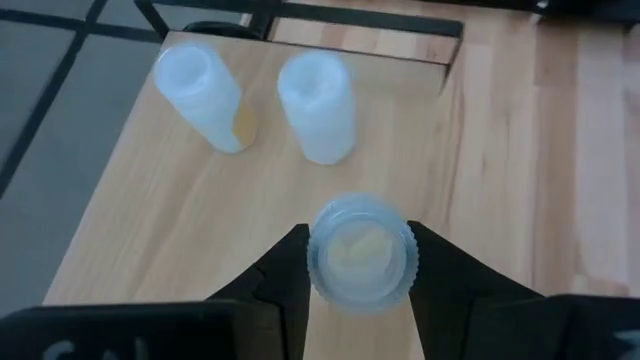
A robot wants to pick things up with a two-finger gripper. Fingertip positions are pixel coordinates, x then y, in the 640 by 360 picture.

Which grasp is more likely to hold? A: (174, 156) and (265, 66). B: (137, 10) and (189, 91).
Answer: A

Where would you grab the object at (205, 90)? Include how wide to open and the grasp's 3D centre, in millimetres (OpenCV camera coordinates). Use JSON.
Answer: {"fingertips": [[170, 135], [254, 74]], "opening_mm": 54, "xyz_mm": [-58, -42, 170]}

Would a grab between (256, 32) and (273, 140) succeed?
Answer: No

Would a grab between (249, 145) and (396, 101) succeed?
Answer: Yes

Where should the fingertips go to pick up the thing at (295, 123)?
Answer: [[268, 125], [372, 102]]

